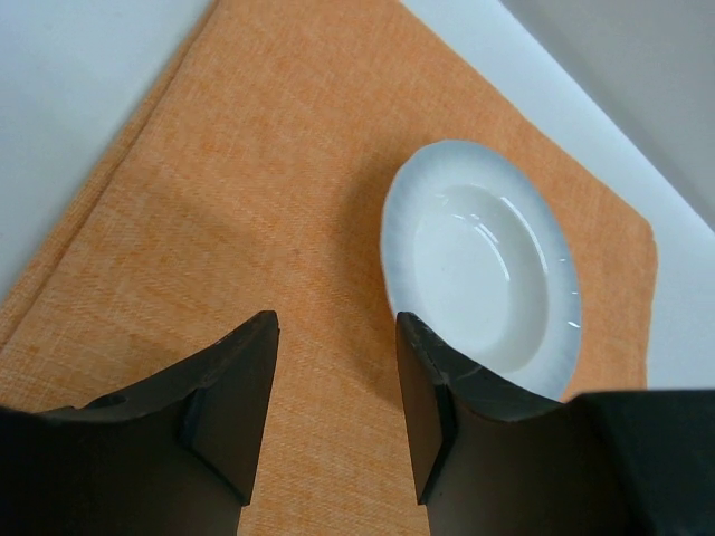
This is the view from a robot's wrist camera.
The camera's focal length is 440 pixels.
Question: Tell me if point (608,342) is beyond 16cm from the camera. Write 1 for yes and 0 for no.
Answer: 1

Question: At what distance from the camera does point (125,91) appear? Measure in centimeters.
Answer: 21.1cm

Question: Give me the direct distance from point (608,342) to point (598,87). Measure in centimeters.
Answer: 33.5cm

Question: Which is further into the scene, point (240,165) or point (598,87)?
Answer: point (598,87)

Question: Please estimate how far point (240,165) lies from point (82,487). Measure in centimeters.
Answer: 19.6cm

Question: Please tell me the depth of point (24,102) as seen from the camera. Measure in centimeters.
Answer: 18.6cm

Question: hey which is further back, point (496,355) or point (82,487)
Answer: point (496,355)

